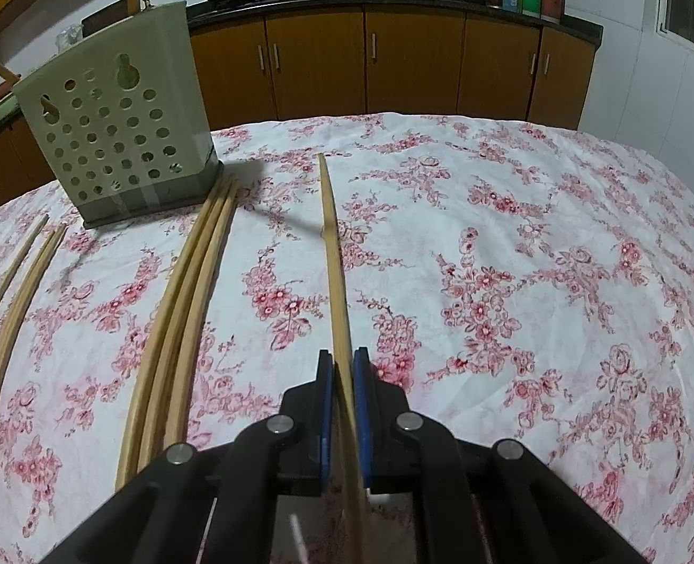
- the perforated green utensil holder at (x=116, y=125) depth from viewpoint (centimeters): 15.6
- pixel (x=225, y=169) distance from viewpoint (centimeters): 24.5
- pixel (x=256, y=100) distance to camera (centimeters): 117.4
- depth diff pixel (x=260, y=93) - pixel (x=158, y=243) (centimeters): 95.7
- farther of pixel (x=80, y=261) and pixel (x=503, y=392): pixel (x=80, y=261)
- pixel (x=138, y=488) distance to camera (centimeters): 5.0
